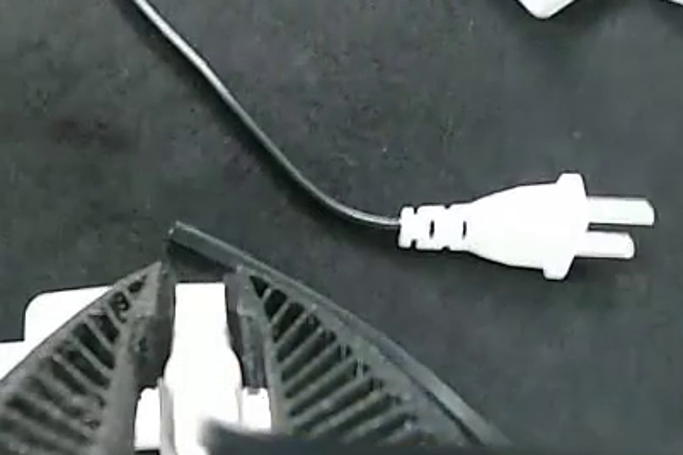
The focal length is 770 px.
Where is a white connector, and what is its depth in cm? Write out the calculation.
Position in the image: (533, 225)
Opposite edges: (518, 188), (535, 268)
Apparent size = √((535 − 518)² + (268 − 188)²) = 82 px
True size ≈ 1.9 cm
Distance from the camera = focal length × true size / apparent size = 770 × 1.9 / 82 = 17.8 cm
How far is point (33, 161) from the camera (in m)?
0.18
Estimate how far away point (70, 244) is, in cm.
16.9
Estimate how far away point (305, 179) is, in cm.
17.9
